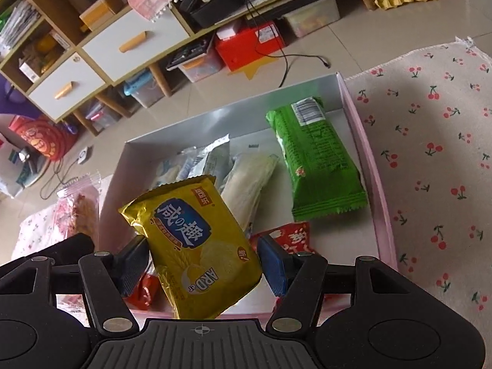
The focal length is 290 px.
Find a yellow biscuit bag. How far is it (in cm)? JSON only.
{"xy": [205, 261], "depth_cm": 13.0}
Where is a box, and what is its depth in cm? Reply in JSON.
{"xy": [344, 236], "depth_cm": 19.2}
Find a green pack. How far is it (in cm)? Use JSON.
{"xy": [325, 179], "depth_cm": 18.5}
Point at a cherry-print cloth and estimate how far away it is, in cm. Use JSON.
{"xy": [434, 109], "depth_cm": 19.7}
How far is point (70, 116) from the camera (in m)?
1.32
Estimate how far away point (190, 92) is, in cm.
108.9
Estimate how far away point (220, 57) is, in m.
1.04
